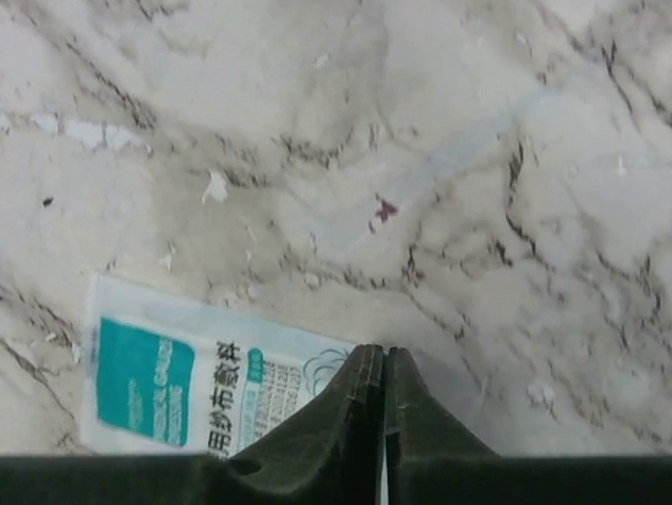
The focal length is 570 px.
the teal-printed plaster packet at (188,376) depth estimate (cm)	17.0
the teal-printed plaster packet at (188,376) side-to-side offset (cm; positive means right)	-6.0
